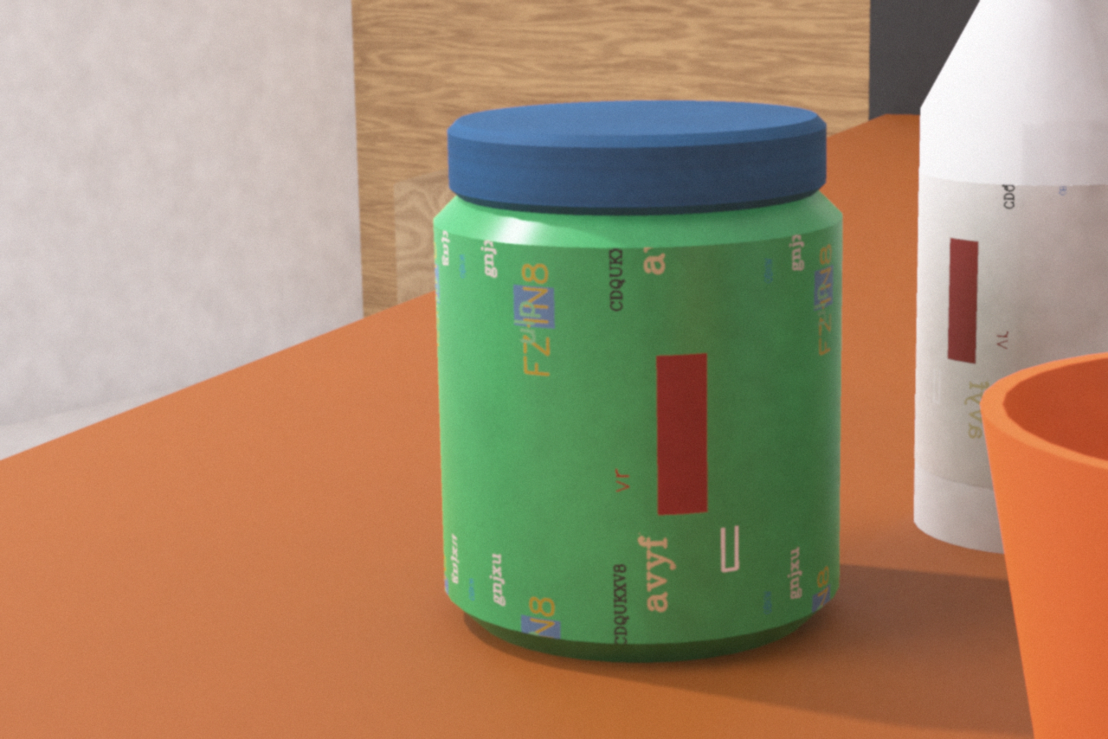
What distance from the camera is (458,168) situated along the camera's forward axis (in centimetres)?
41.6

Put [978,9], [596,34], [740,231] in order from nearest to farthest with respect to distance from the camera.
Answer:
[740,231] → [978,9] → [596,34]

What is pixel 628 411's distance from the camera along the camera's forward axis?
0.399 metres

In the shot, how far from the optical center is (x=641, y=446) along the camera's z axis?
0.400m

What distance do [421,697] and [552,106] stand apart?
13.1 cm

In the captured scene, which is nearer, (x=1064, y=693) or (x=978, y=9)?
(x=1064, y=693)

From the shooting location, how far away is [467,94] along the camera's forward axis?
439.6cm

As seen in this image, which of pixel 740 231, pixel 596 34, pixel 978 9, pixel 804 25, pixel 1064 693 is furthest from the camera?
pixel 596 34

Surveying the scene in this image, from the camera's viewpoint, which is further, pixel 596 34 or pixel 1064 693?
pixel 596 34

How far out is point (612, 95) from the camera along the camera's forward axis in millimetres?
4142

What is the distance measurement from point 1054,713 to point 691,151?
143 mm

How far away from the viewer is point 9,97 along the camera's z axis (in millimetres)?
3964

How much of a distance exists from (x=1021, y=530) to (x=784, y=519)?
5.22 inches

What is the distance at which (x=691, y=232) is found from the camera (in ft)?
1.294

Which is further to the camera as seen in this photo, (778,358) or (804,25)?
(804,25)

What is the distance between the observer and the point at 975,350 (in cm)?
47.4

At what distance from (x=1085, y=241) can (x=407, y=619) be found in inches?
6.54

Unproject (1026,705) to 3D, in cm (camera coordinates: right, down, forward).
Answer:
(8.6, 6.1, 38.9)

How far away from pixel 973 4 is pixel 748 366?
1.088 m

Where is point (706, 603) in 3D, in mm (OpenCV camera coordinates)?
(29, 45, 408)

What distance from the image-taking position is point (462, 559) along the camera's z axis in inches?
16.81

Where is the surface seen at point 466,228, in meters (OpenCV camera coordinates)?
(-0.017, -0.027, 0.411)

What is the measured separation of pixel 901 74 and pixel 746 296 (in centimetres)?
109.8
